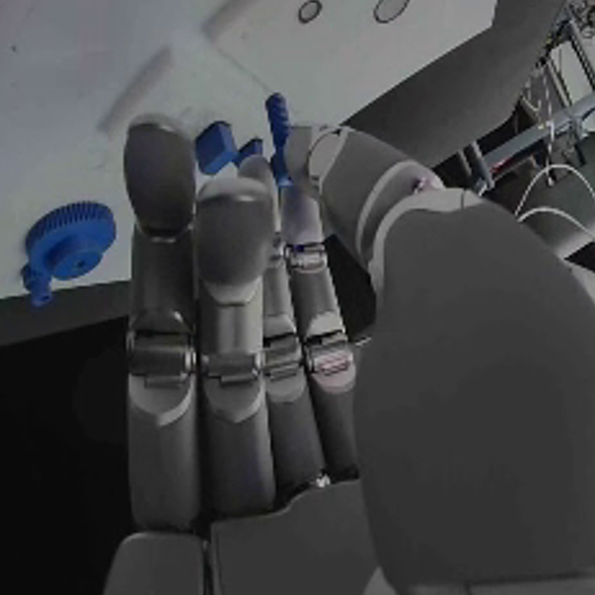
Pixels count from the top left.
Question: Need to know the nearer one: pixel (482, 75) or pixel (176, 96).
Answer: pixel (176, 96)

Question: depth of pixel (446, 42)
(Unit: cm) Leave out the unit.
Answer: 21.8

Question: Pixel (287, 63) or pixel (379, 109), farther from camera?
Answer: pixel (379, 109)

Question: Which one is closer up, pixel (240, 27) or pixel (392, 19)?
Answer: pixel (240, 27)

Question: How far would I have to move to get from pixel (240, 27) to pixel (482, 75) in a straight line (cm)? Leave out the unit.
Answer: 30.0

